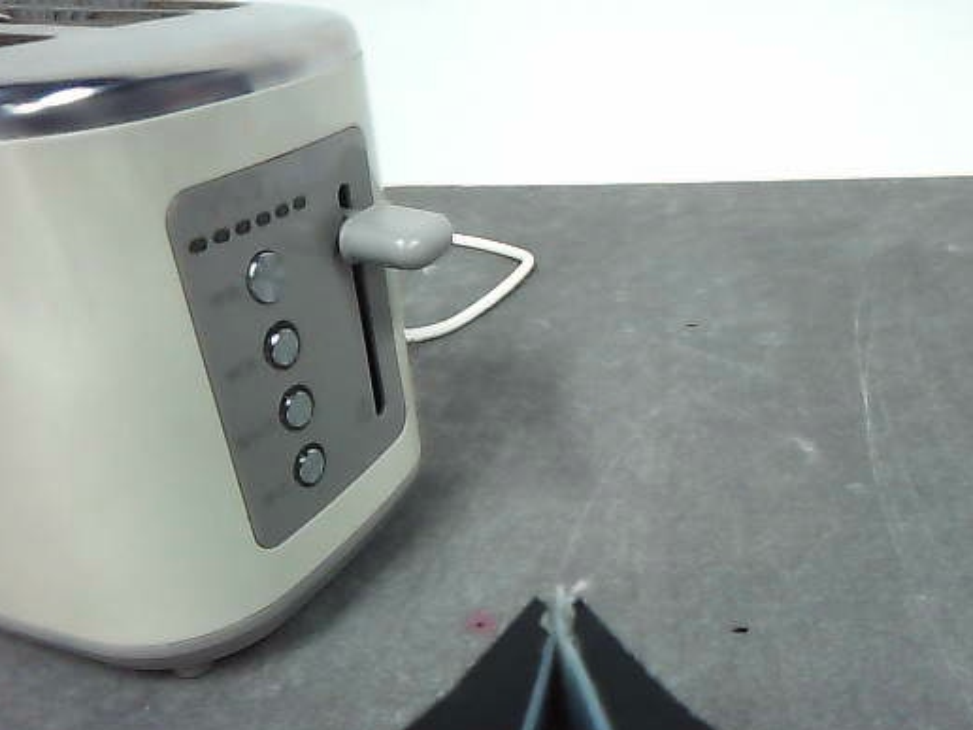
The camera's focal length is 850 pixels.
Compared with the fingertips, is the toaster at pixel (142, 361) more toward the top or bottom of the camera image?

The toaster at pixel (142, 361) is nearer the top of the camera image than the fingertips.

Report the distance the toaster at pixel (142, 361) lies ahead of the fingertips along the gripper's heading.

Something like 9.0 centimeters.

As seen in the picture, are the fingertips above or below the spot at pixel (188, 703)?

In the picture, the fingertips are above the spot at pixel (188, 703).

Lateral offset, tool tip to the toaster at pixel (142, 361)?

10.6 centimeters to the left, roughly.

